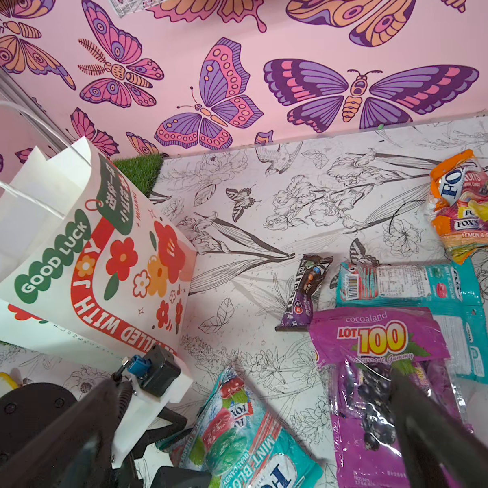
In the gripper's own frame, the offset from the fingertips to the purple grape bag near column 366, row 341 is 11.7 cm right, 12.9 cm down and 15.0 cm forward.
